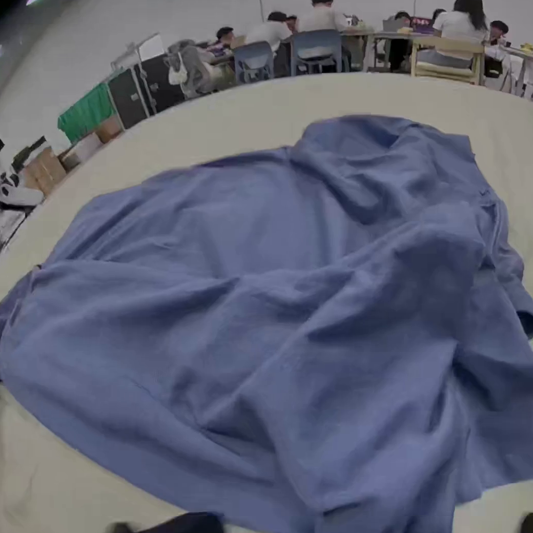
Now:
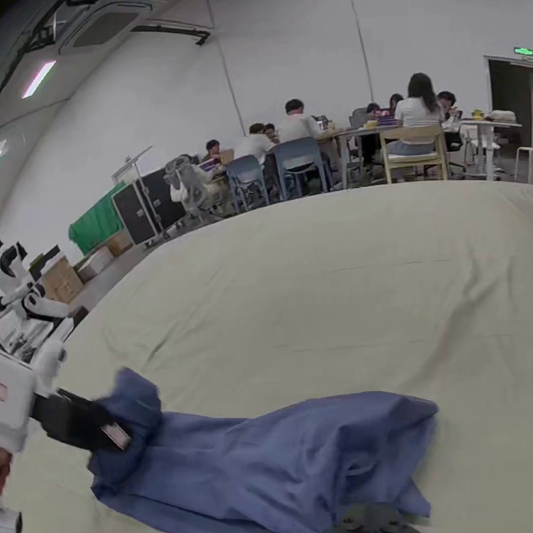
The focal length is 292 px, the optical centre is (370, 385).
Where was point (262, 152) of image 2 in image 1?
[277, 39]
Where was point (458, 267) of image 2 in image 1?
[478, 146]
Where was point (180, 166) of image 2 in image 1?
[183, 49]
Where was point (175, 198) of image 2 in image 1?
[173, 80]
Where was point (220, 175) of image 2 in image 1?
[226, 59]
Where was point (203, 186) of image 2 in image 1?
[205, 68]
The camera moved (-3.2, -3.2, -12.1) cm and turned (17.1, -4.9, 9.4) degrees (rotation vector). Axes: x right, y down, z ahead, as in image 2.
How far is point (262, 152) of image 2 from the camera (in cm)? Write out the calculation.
Match in image 1: (277, 39)
Lens distortion: too large to triangulate
Estimated depth: about 251.5 cm
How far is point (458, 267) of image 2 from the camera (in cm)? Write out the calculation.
Match in image 1: (478, 146)
Lens distortion: too large to triangulate
Estimated depth: about 48.3 cm
